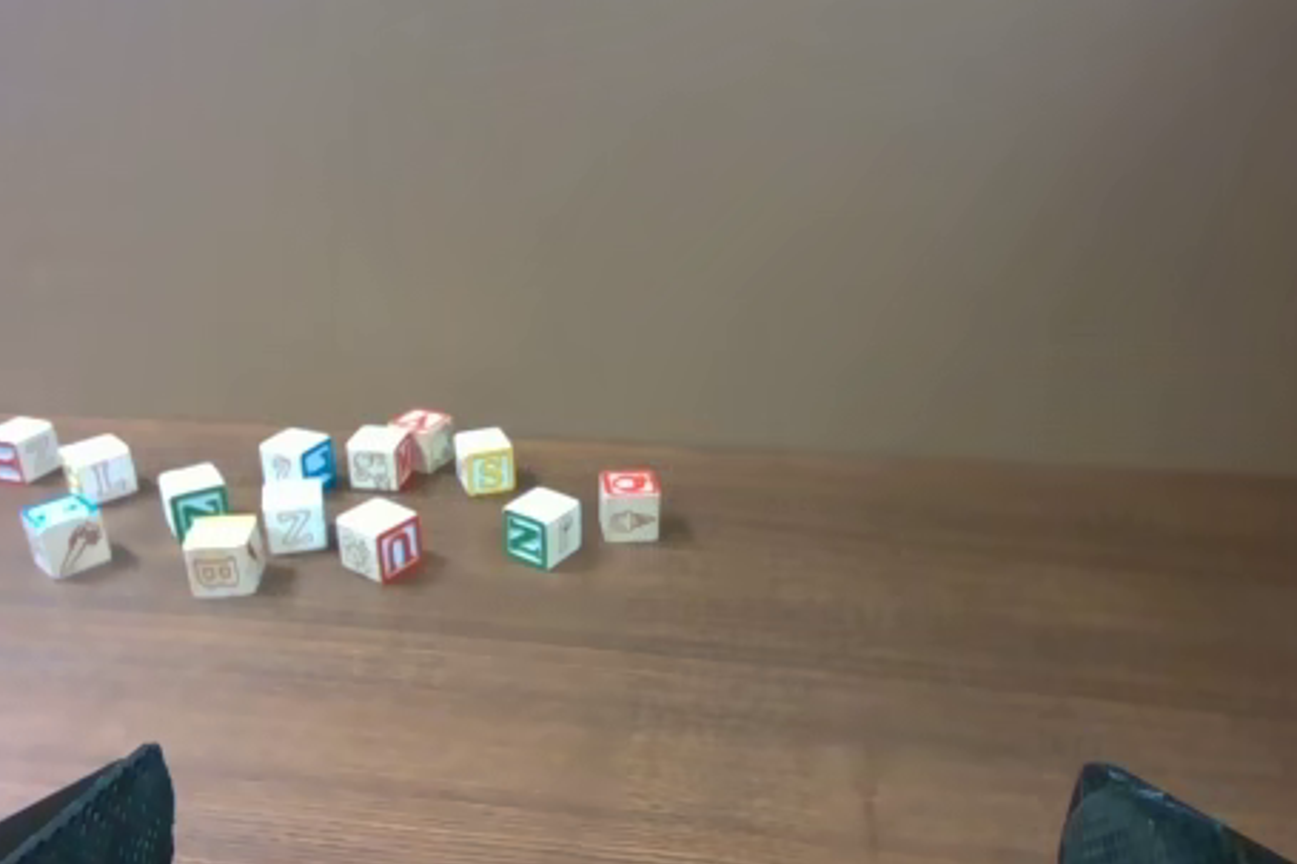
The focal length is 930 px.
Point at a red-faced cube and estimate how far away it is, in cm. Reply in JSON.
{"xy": [628, 506], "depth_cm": 50.6}
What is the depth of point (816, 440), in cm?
62.8
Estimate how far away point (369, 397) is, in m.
0.643
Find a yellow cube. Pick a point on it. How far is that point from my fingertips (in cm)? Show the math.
Where the fingertips would meet: at (616, 808), depth ≈ 9.5 cm
Yellow cube: at (226, 554), depth ≈ 45.0 cm
Ahead = object depth − fingertip depth = 45.0 − 9.5 = 35.5 cm
Right of the fingertips ≈ -19.1 cm
Down from the fingertips ≈ 0.7 cm
Distance = √(ahead² + right² + down²) = √(35.5² + (-19.1)² + 0.7²) = 40.3 cm
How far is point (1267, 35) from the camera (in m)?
0.499
